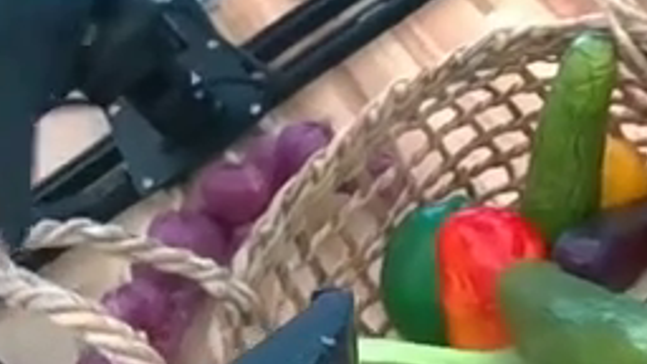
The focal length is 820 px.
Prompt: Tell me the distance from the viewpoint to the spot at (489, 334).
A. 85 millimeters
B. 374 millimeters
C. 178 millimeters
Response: B

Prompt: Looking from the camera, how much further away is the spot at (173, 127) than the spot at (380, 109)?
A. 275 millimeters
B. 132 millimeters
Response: A

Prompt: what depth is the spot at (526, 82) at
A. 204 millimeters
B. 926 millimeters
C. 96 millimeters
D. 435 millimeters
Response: D

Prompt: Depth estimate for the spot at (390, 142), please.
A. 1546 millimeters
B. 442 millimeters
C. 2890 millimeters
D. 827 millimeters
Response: B

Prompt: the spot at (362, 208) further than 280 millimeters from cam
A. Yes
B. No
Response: A

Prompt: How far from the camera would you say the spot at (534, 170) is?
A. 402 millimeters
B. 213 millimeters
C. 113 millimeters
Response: A

